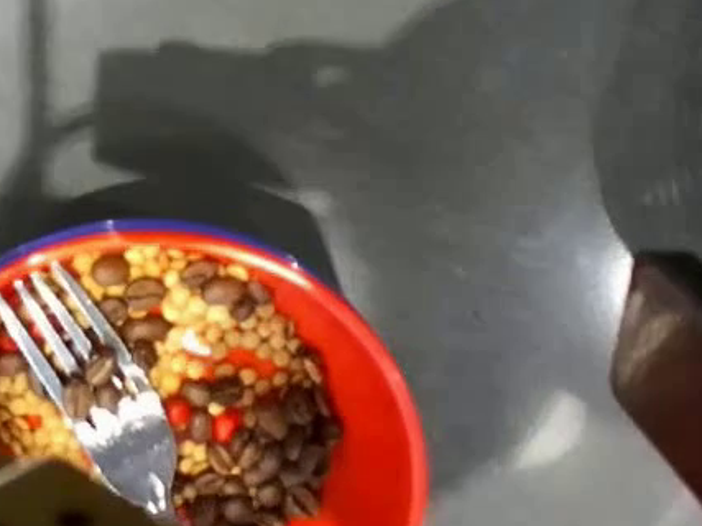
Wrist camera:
Taking pixel (27, 474) as the reference, pixel (244, 127) is farther away by 9.3 inches.
The vector from the bowl at (382, 415) to pixel (27, 474) has a length of 9.1 inches.
The depth of pixel (349, 523) is 13.7 inches.
In this image, the depth of the bowl at (382, 415) is roughly 12.7 inches.
From the viewpoint of this photo, pixel (423, 12) is 13.0 inches away.
In this image, the depth of pixel (346, 64) is roughly 13.0 inches.
The real-world distance between pixel (696, 84) and pixel (244, 127) is approximately 4.8 inches.
The depth of pixel (696, 84) is 13.9 inches.
